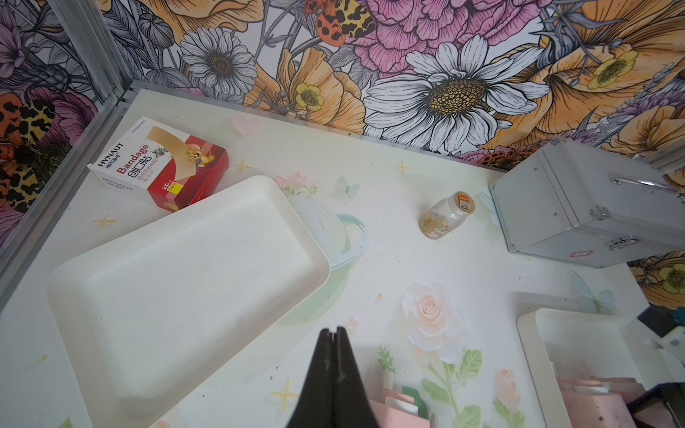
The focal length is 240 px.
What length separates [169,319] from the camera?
0.293 metres

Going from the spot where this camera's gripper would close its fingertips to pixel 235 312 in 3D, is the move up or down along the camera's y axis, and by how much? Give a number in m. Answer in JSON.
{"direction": "down", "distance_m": 0.078}

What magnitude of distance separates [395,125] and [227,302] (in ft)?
1.521

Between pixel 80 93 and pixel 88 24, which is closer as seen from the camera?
pixel 88 24

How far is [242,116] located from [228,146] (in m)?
0.079

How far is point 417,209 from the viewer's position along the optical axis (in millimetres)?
485

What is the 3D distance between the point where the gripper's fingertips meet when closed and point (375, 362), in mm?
288

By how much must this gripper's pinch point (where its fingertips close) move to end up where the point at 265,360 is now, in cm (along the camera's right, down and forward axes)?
(-8.7, 12.9, 20.7)

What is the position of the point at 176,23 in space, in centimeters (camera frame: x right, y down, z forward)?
(-26.2, -28.3, 39.5)

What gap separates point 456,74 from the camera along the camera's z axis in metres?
0.441

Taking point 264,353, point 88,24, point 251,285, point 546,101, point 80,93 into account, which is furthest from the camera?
point 546,101

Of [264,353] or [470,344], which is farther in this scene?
[470,344]

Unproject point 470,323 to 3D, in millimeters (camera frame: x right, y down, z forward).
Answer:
(226, 181, 401)

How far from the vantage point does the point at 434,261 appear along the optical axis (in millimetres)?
439

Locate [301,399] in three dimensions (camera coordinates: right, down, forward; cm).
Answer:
(-0.9, 4.8, 6.4)

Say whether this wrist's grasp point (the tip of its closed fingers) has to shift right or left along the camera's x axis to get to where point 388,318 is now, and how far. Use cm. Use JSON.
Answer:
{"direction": "right", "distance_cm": 8.2}

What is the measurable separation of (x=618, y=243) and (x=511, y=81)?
332 millimetres

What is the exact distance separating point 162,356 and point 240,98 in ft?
1.439

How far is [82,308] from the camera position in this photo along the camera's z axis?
0.900 ft

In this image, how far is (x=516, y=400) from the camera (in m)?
0.362

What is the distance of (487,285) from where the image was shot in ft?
1.463

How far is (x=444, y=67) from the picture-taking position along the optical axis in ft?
1.417

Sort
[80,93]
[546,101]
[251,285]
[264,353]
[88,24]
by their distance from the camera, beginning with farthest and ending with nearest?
[546,101], [80,93], [88,24], [251,285], [264,353]

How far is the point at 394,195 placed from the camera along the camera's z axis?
48.7 cm

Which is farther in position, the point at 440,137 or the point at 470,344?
the point at 440,137

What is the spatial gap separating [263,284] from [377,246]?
19.8 centimetres

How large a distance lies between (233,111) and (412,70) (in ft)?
1.146
